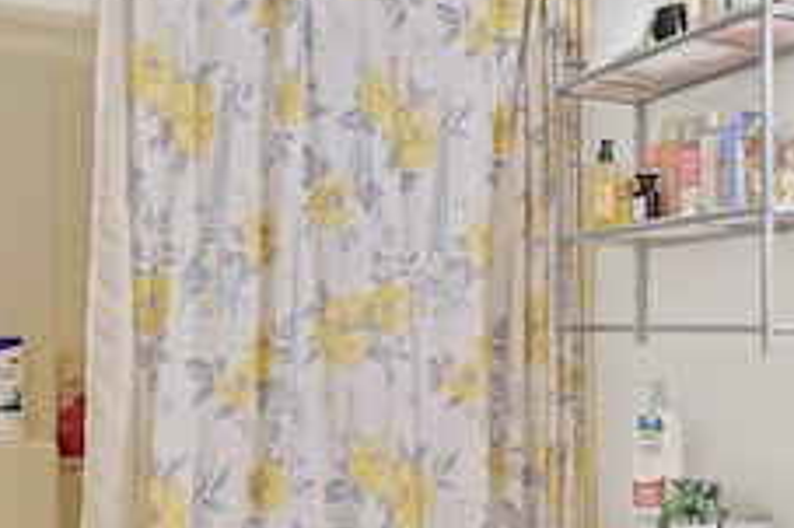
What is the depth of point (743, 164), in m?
1.554
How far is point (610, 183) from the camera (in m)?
1.822
